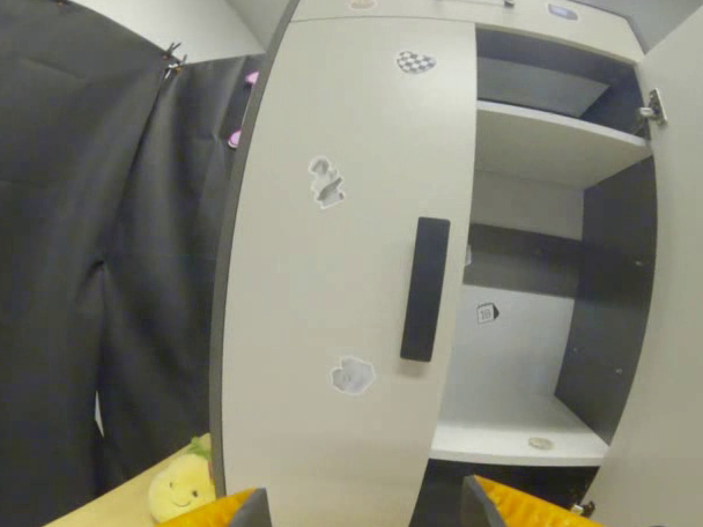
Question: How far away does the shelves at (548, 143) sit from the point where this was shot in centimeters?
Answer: The depth of the shelves at (548, 143) is 44.7 centimeters.

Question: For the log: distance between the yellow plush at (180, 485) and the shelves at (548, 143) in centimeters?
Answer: A string stretched from the yellow plush at (180, 485) to the shelves at (548, 143) would measure 82.7 centimeters.

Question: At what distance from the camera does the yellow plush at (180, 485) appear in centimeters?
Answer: The depth of the yellow plush at (180, 485) is 45.7 centimeters.

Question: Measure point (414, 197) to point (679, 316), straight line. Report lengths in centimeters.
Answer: The real-world distance between point (414, 197) and point (679, 316) is approximately 32.7 centimeters.

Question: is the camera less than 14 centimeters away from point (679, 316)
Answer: no

